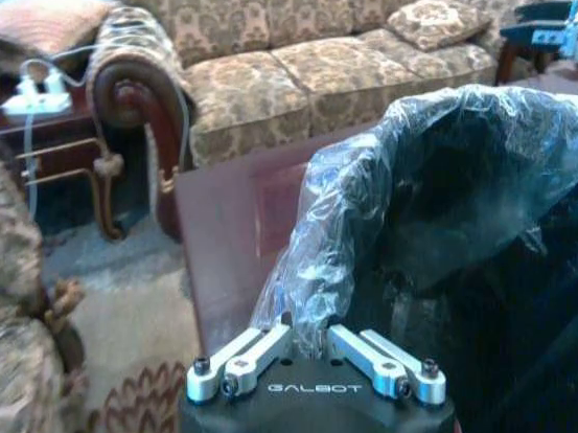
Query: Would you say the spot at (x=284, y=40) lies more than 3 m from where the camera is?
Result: no
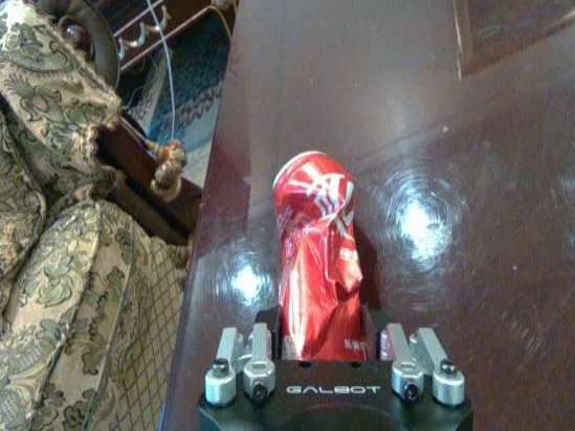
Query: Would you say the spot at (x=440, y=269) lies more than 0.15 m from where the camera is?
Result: yes
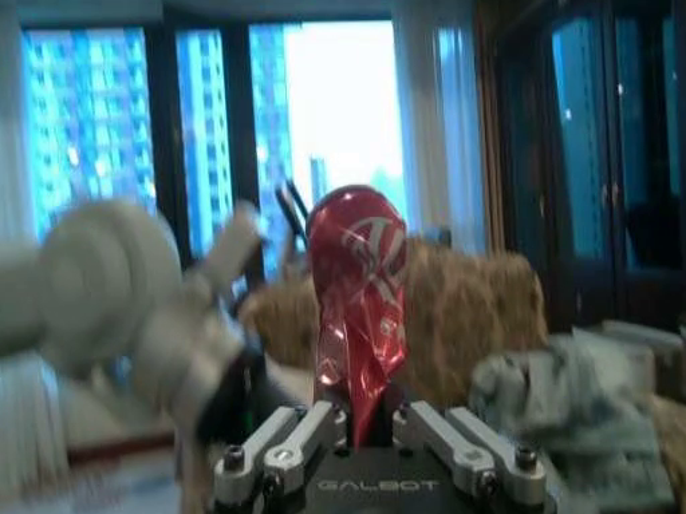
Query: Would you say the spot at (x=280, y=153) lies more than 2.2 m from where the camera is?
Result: yes
